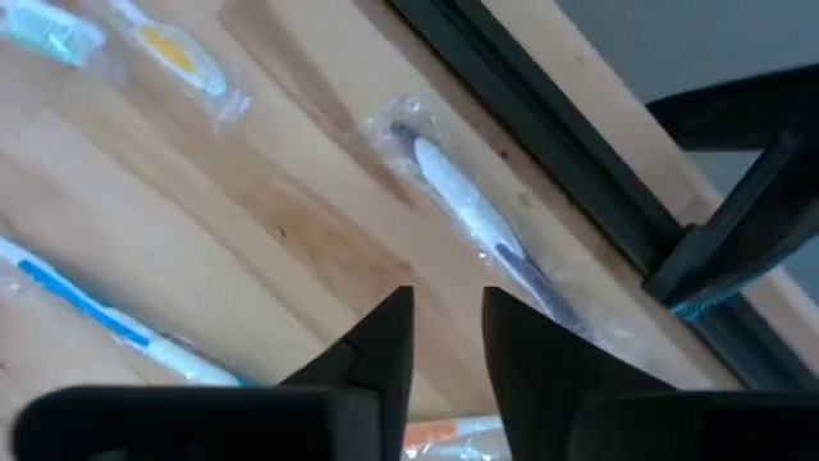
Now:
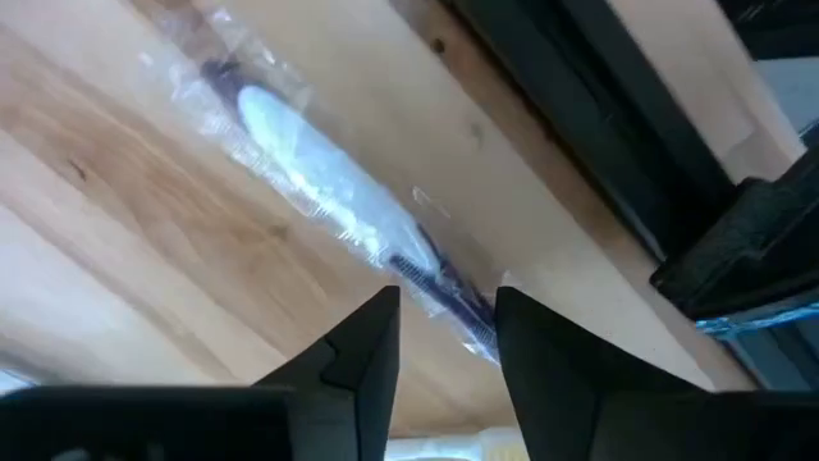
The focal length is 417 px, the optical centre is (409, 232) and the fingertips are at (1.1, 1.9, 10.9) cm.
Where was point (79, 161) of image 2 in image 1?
[283, 226]
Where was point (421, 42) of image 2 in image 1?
[493, 152]
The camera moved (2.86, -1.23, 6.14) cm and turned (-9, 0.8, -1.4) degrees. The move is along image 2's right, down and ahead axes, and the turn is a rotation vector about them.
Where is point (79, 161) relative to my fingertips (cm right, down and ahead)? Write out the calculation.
Match in image 1: (283, 226)
Lens distortion: small
Without the rotation = (283, 226) rotated by (9, -0.8, 1.4) degrees = (276, 156)
Shift in x = 276 − 79 = 197 px
Pixels from centre = 276 − 409 = -133 px
Depth = (focal length × move right − pixels from centre × move ahead) / shift = (417 × 2.86 − (-133) × 6.14) / 197 = (1192.62 − (-816.62)) / 197 = 2009.24 / 197 = 10.2 cm
Right of the camera = (x − centre x) × depth / focal length = (79 − 409) × 10.2 / 417 = -8.1 cm
Down from the camera = (y − centre y) × depth / focal length = (161 − 232) × 10.2 / 417 = -1.7 cm
From the fingertips = (right, down, depth) − fingertips = (-8.1, -1.7, 10.2) − (1.1, 1.9, 10.9) = (-9.2, -3.6, -0.7) cm
Would the fingertips close on that exact spot? no
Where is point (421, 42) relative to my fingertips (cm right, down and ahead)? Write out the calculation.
Match in image 1: (493, 152)
Lens distortion: small
Without the rotation = (493, 152) rotated by (9, -0.8, 1.4) degrees = (493, 84)
Shift in x = 493 − 421 = 72 px
Pixels from centre = 493 − 409 = 84 px
Depth = (focal length × move right − pixels from centre × move ahead) / shift = (417 × 2.86 − 84 × 6.14) / 72 = (1192.62 − 515.76) / 72 = 676.86 / 72 = 9.4 cm
Right of the camera = (x − centre x) × depth / focal length = (421 − 409) × 9.4 / 417 = 0.3 cm
Down from the camera = (y − centre y) × depth / focal length = (42 − 232) × 9.4 / 417 = -4.3 cm
From the fingertips = (right, down, depth) − fingertips = (0.3, -4.3, 9.4) − (1.1, 1.9, 10.9) = (-0.8, -6.2, -1.5) cm
Would the fingertips close on that exact spot? no
